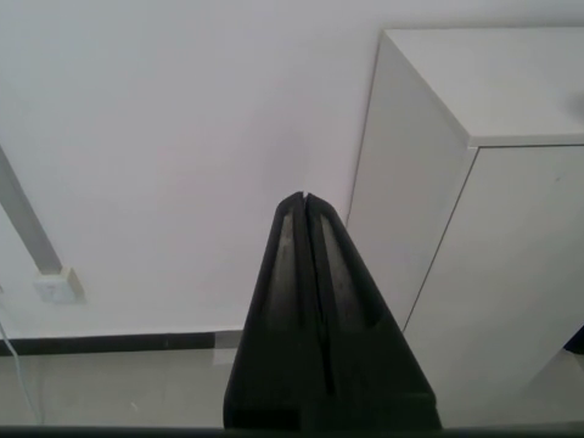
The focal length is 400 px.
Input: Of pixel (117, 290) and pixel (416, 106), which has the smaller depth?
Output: It looks like pixel (416, 106) is nearer.
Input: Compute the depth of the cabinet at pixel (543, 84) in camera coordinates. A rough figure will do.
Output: 36 cm, roughly.
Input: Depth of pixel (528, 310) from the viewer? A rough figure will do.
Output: Pixel (528, 310) sits about 47 cm away.
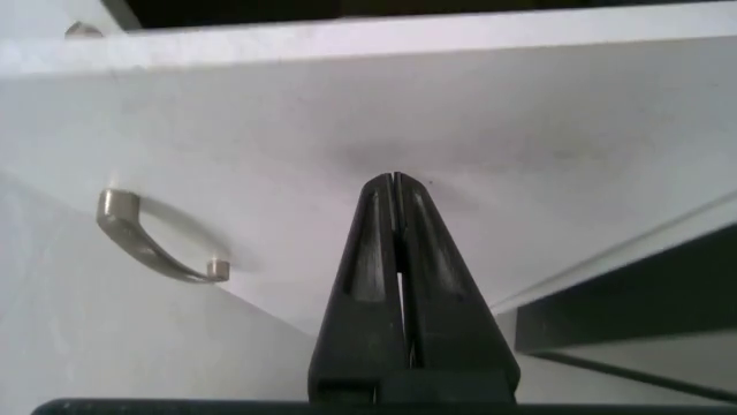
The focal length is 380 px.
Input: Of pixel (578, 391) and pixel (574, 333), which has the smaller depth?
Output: It looks like pixel (574, 333) is nearer.
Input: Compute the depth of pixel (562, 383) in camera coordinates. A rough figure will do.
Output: 80 cm, roughly.
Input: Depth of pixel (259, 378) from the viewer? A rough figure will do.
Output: Pixel (259, 378) sits about 75 cm away.
